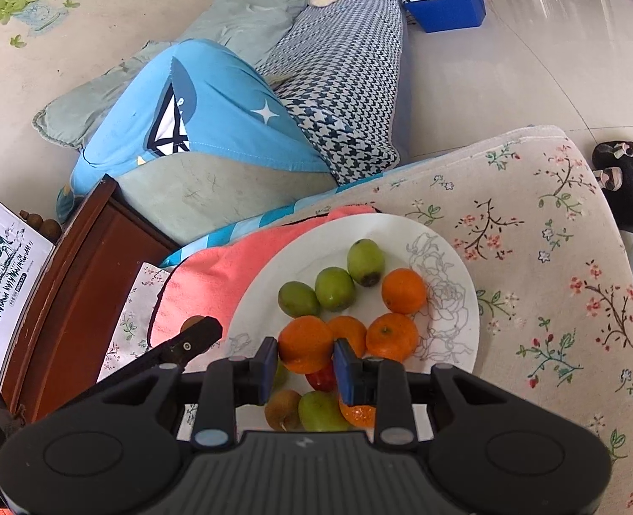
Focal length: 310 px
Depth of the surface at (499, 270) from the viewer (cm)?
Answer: It's about 19.1 cm away.
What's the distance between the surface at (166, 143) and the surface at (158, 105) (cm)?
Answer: Looks like 5.5 cm.
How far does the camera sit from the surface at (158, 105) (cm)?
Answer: Around 29.0 cm.
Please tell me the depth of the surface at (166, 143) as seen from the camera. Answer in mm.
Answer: Depth: 335 mm.
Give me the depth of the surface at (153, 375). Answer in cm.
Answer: The surface at (153, 375) sits about 7.8 cm away.
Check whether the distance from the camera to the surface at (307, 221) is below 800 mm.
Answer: Yep.
